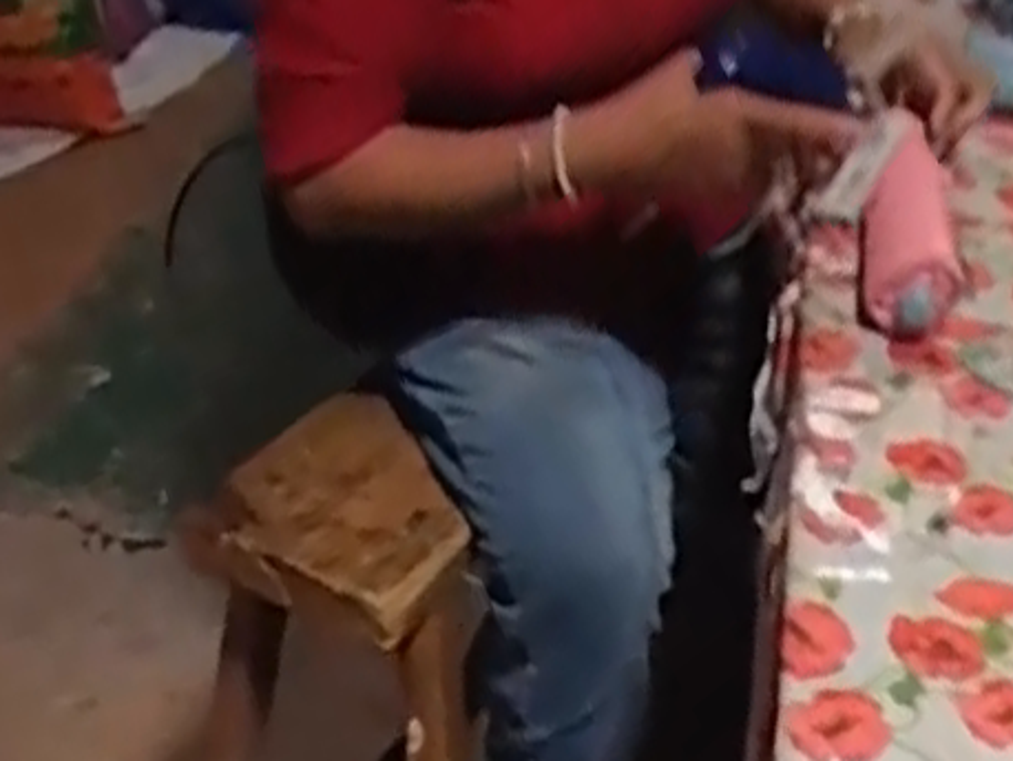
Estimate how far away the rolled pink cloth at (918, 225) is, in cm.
86.2
